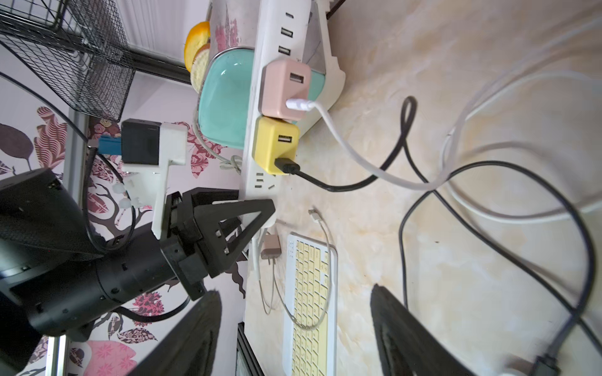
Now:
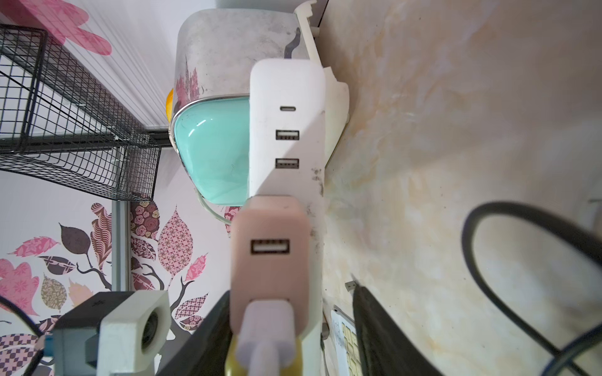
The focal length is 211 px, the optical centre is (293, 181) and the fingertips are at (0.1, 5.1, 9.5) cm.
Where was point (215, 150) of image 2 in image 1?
[233, 92]
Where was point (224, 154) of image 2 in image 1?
[236, 97]
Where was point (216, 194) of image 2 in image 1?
[211, 129]
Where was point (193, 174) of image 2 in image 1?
[208, 106]
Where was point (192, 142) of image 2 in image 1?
[221, 80]
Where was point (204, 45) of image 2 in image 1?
[251, 3]
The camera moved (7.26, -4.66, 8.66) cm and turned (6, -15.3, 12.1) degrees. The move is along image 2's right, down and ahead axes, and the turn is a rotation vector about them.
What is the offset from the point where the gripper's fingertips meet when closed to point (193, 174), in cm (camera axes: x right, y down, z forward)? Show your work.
Match in image 1: (208, 106)
Lens distortion: small
With the camera's turn undone = (208, 106) rotated by (-6, 15.3, -12.1) degrees = (259, 146)
Disparity in x = 259 − 193 = 66 px
Pixels from centre = 259 − 293 = -34 px
Depth = (focal length × move right − pixels from centre × move ahead) ÷ disparity = (211 × 7.26 − (-34) × 8.66) ÷ 66 = (1531.86 − (-294.44)) ÷ 66 = 1826.3 ÷ 66 = 27.7 cm
Right of the camera = (x − centre x) × depth ÷ focal length = (193 − 293) × 27.7 ÷ 211 = -13.1 cm
Down from the camera = (y − centre y) × depth ÷ focal length = (174 − 181) × 27.7 ÷ 211 = -0.9 cm
Offset = (right, down, depth) − fingertips = (-13.1, -0.9, 27.7) − (0.1, 5.1, 9.5) = (-13.2, -6.0, 18.2) cm
Between the fingers? no
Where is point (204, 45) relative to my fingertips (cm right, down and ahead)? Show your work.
Match in image 1: (251, 3)
Lens distortion: small
With the camera's turn undone = (251, 3) rotated by (-6, 15.3, -12.1) degrees = (278, 49)
Disparity in x = 278 − 204 = 74 px
Pixels from centre = 278 − 293 = -15 px
Depth = (focal length × move right − pixels from centre × move ahead) ÷ disparity = (211 × 7.26 − (-15) × 8.66) ÷ 74 = (1531.86 − (-129.9)) ÷ 74 = 1661.76 ÷ 74 = 22.5 cm
Right of the camera ≈ -9.4 cm
Down from the camera ≈ -13.5 cm
Offset = (right, down, depth) − fingertips = (-9.4, -13.5, 22.5) − (0.1, 5.1, 9.5) = (-9.5, -18.6, 13.0) cm
Between the fingers? no
